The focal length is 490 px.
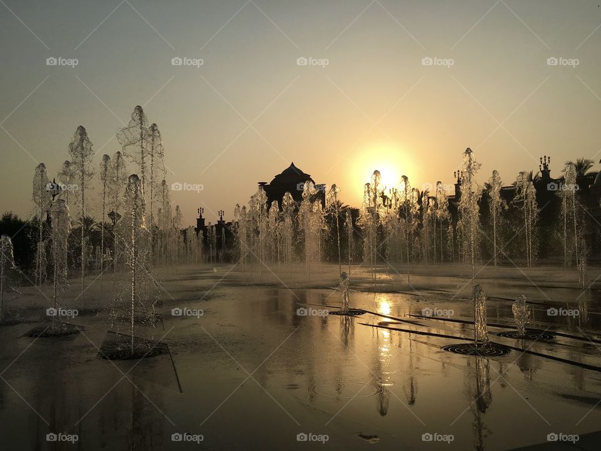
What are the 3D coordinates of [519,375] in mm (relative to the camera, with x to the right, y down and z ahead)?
(2725, 1867, 6043)

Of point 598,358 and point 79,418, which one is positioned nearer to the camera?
point 79,418

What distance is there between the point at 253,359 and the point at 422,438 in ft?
10.6

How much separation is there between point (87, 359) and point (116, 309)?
5804mm

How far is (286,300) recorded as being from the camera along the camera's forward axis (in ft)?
47.1

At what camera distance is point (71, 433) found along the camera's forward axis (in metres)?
4.42

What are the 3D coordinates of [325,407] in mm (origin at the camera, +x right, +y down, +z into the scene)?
(254, 1870, 4988)

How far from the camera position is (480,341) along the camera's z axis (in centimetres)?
780

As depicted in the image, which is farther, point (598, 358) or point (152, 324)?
point (152, 324)

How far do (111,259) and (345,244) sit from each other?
22.8 m

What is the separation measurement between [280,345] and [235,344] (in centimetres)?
76

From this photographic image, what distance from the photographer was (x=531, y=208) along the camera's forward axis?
130 feet

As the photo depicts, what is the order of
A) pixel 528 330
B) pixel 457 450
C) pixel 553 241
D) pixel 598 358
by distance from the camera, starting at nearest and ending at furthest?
1. pixel 457 450
2. pixel 598 358
3. pixel 528 330
4. pixel 553 241

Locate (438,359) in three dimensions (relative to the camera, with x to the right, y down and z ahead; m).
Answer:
(1.96, 1.90, 6.91)

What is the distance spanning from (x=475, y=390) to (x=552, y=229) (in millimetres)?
36413

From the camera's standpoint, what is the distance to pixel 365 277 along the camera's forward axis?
2456 centimetres

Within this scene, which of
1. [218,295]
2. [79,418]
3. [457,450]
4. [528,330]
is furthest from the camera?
[218,295]

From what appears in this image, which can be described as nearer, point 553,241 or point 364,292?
point 364,292

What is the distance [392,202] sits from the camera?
154ft

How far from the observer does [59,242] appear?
1168 centimetres

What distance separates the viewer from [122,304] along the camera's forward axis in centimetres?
1367

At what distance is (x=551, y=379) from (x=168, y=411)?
14.6ft

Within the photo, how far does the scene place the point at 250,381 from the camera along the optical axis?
5.92 m
